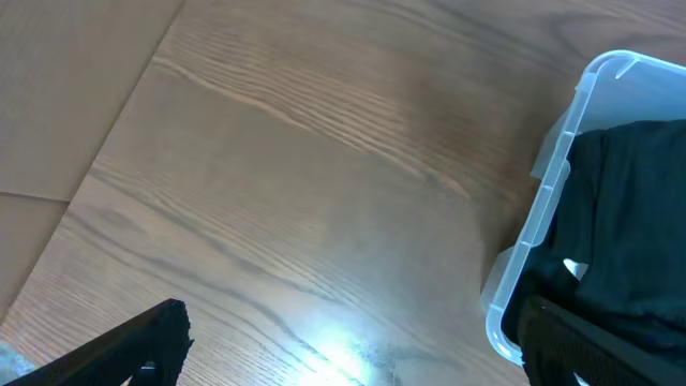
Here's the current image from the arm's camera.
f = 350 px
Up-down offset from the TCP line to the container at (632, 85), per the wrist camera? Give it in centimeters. Should be 2 centimetres up.
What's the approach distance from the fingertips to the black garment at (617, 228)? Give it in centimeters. Approx. 22 centimetres.
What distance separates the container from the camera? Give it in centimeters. The container sits about 32 centimetres away.
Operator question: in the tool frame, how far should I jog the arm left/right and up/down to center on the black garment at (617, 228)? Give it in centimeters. Shift 27 centimetres right and 11 centimetres down.
